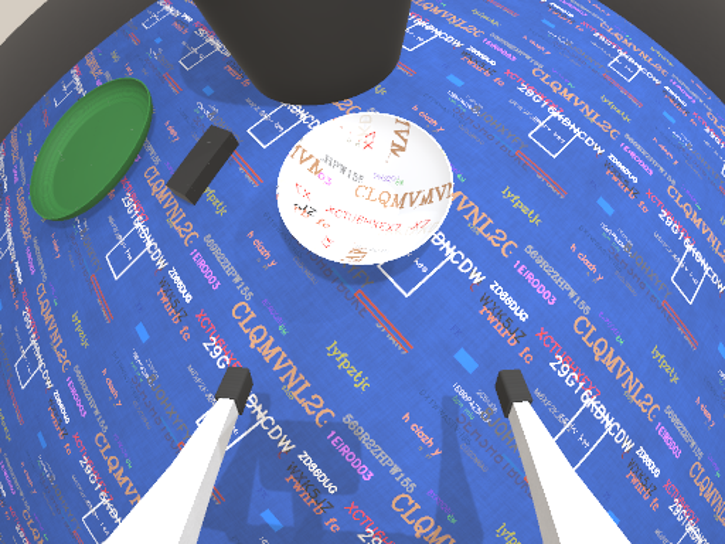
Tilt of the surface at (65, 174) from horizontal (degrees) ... 0°
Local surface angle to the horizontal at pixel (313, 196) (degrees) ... 46°
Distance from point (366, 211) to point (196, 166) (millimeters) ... 160 millimeters
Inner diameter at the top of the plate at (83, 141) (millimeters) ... 195 millimeters
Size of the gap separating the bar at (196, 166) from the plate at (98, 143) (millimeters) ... 66 millimeters
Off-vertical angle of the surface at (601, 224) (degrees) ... 90°
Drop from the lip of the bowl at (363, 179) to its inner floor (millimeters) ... 41 millimeters
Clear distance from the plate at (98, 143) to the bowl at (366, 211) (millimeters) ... 183 millimeters
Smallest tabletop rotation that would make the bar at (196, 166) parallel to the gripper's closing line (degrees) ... 62°
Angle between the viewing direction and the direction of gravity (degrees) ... 18°
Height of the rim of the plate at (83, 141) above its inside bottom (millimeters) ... 24 millimeters
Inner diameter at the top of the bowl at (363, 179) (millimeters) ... 123 millimeters
